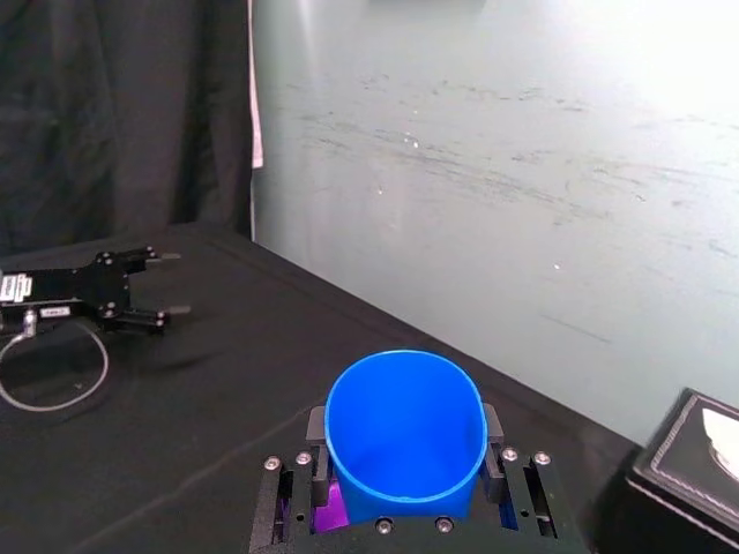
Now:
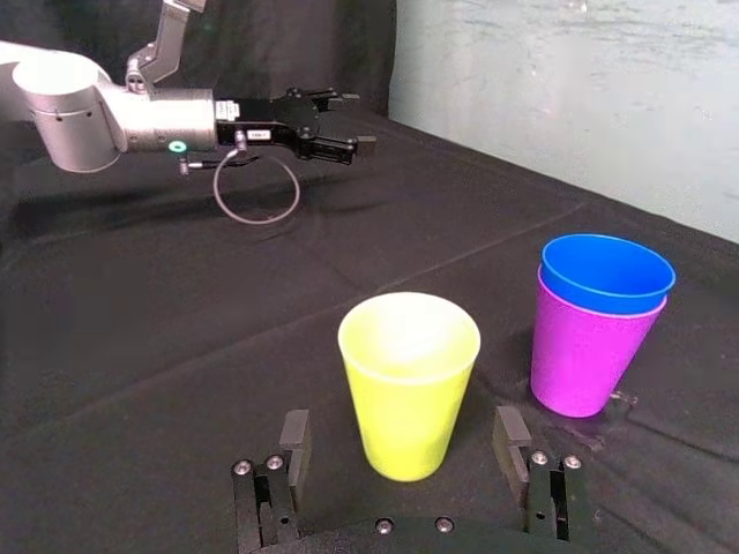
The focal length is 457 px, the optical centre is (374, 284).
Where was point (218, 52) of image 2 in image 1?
[50, 172]
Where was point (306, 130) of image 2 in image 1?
[110, 307]
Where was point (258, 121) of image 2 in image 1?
[52, 300]
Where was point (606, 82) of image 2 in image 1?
[439, 208]
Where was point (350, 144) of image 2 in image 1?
[160, 319]
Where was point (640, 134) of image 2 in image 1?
[470, 256]
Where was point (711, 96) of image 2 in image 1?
[518, 231]
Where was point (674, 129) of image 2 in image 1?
[496, 255]
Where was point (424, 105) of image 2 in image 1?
[288, 209]
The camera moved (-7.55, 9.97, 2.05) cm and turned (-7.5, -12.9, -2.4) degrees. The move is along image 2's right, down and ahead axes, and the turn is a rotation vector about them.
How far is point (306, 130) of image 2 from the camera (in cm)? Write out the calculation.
In image 1: (110, 307)
Lens distortion: small
Without the rotation = (110, 307) rotated by (7.5, 12.9, 2.4) degrees = (233, 239)
Disparity in y = 239 - 130 = 109 px
Pixels from centre = 239 - 284 = -45 px
Depth = (focal length × move down - pixels from centre × move ahead) / disparity = (457 × 9.97 - (-45) × 2.05) / 109 = (4556.29 - (-92.25)) / 109 = 4648.54 / 109 = 42.6 cm
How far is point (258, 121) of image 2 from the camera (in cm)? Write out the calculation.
In image 1: (52, 300)
Lens distortion: small
Without the rotation = (52, 300) rotated by (7.5, 12.9, 2.4) degrees = (187, 231)
Disparity in y = 231 - 121 = 110 px
Pixels from centre = 231 - 284 = -53 px
Depth = (focal length × move down - pixels from centre × move ahead) / disparity = (457 × 9.97 - (-53) × 2.05) / 110 = (4556.29 - (-108.65)) / 110 = 4664.94 / 110 = 42.4 cm
